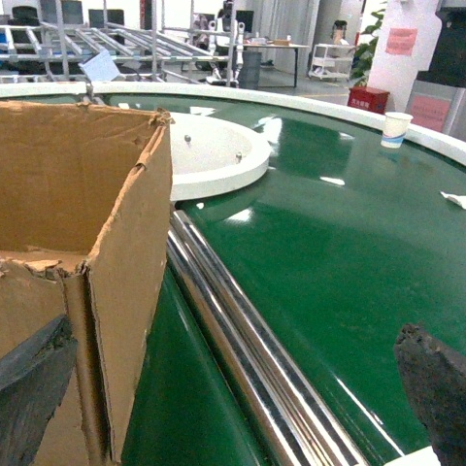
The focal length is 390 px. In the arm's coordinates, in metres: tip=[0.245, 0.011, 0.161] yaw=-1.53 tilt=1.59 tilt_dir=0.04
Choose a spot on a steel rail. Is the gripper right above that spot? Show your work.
Steel rail: pixel (250, 330)
Where the gripper would land: below the image
Offset right in the image ≈ 0.054 m
Offset up in the image ≈ 0.250 m
Image right, in the arm's axes = (cos(yaw), sin(yaw)) = (cos(-1.53), sin(-1.53)) = (0.041, -0.999)
Image up, in the arm's axes = (-sin(yaw), cos(yaw)) = (0.999, 0.041)
Move = offset right · image right + offset up · image up = 0.054 · (0.041, -0.999) + 0.250 · (0.999, 0.041) = (0.252, -0.044) m
Target = tip + move = (0.245, 0.011) + (0.252, -0.044) = (0.497, -0.033) m
Distance to move = √(0.252² + (-0.044)²) = 0.256 m
Lined up (within 0.02 m)? 0.256 ≥ 0.02, so no
